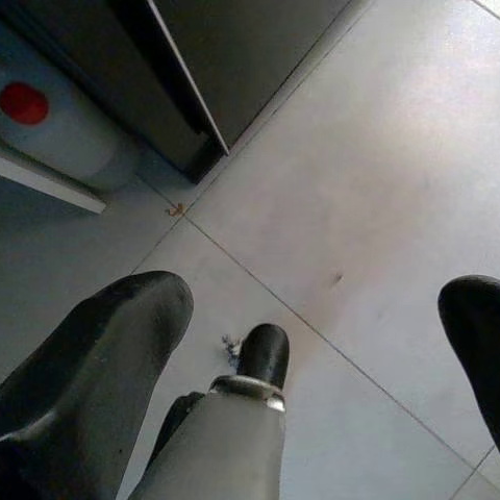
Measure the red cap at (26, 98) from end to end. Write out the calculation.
Physical size: about 4.2 cm
Edge pixels: (13, 120), (34, 87)
Size in pixels = sqrt((34 - 13)^2 + (120 - 87)^2) = 39 px
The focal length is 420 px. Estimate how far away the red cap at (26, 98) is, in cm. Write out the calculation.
Distance from the camera = focal length * physical size / size in pixels = 420 * 4.2 / 39 = 45.2 cm
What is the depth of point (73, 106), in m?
0.485
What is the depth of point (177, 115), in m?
0.478
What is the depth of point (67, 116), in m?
0.480
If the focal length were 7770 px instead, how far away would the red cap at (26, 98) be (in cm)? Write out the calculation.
Distance from the camera = focal length * physical size / size in pixels = 7770 * 4.2 / 39 = 836.8 cm
